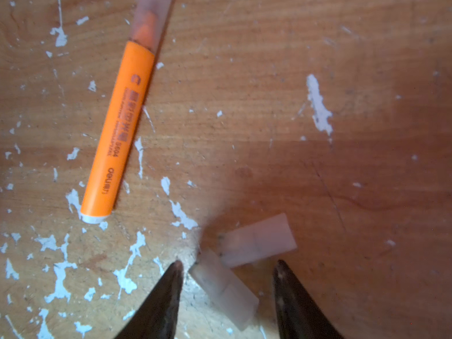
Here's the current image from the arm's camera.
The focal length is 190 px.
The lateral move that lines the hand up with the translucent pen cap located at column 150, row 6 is 1.6 in left.
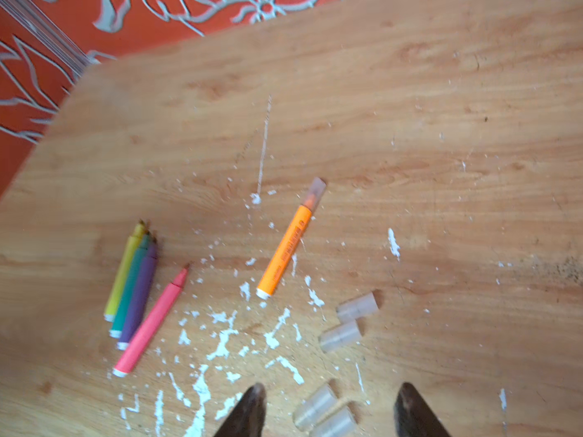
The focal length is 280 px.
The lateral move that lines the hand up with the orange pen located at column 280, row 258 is 1.9 in left.
